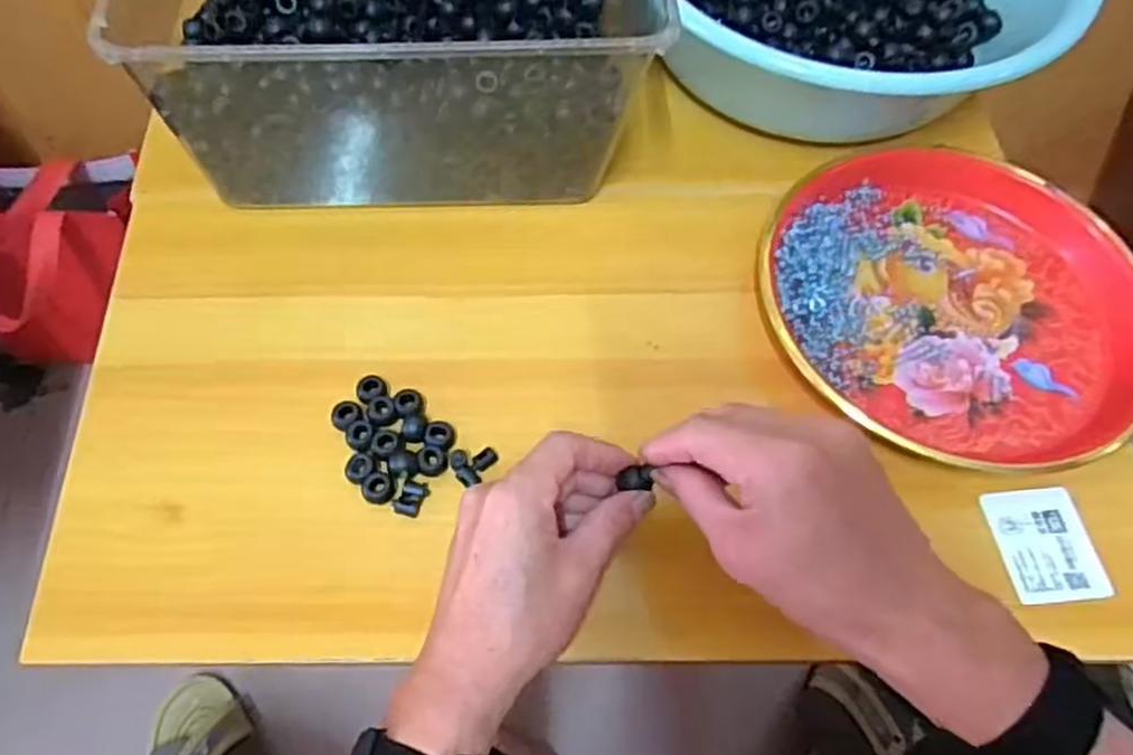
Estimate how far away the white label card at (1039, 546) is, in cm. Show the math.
Endpoints: (979, 496), (1114, 595)
True size ≈ 8.8 cm
Apparent size = √((1114 − 979)² + (595 − 496)²) = 167 px
Focal length ≈ 790 px
Distance = focal length × true size / apparent size = 790 × 8.8 / 167 = 41.6 cm
